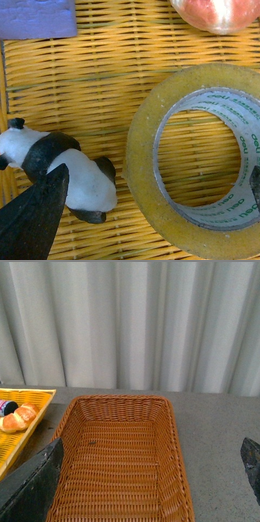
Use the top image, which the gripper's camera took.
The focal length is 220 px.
Q: Distance the end effector must still advance to draw level with the tape seen at x=143, y=163?
A: 1.3 centimeters
Q: Lateral shift needed to align the end effector with the tape seen at x=143, y=163?
A: left 0.7 centimeters
